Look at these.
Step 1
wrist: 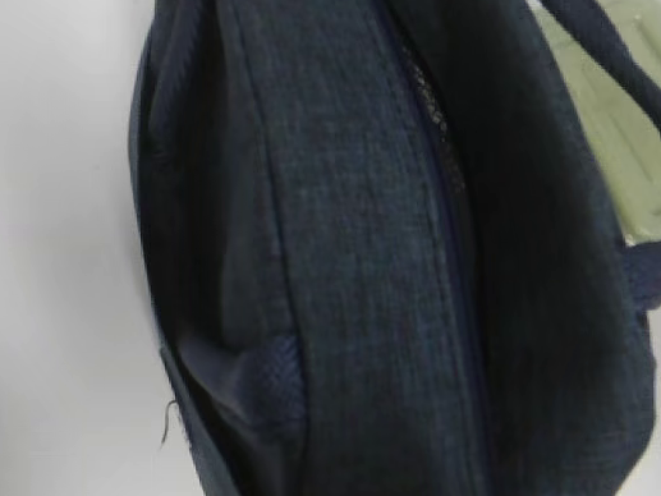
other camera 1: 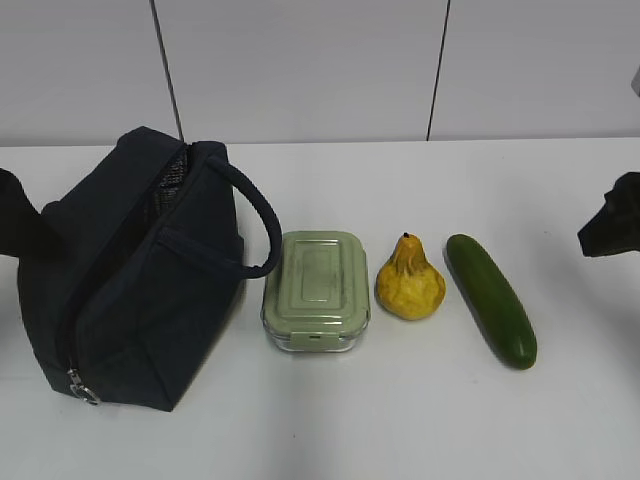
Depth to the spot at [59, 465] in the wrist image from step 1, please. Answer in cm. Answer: It's about 31.2 centimetres away.
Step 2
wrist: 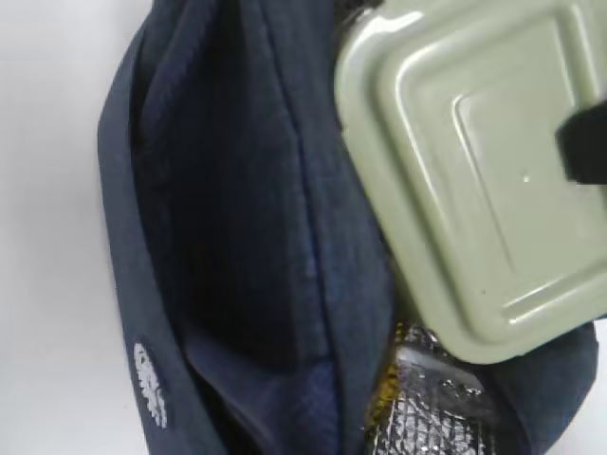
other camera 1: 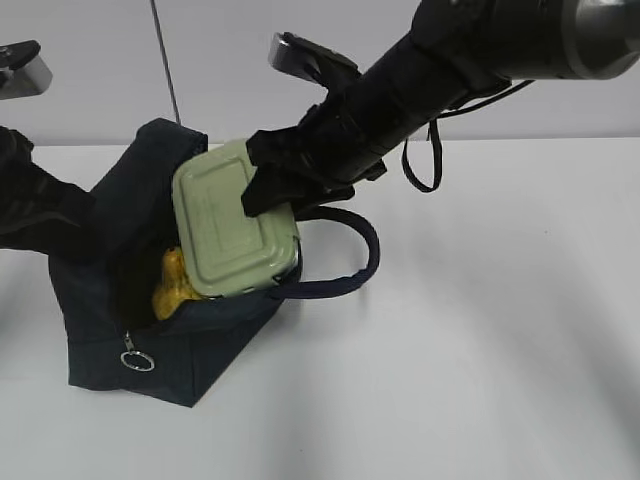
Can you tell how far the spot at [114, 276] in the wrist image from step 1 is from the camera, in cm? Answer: Maybe 33.5 centimetres.
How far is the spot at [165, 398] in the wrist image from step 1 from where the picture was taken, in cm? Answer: Roughly 32.3 centimetres.
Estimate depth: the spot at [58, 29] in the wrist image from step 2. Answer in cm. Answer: Depth: 30.9 centimetres.
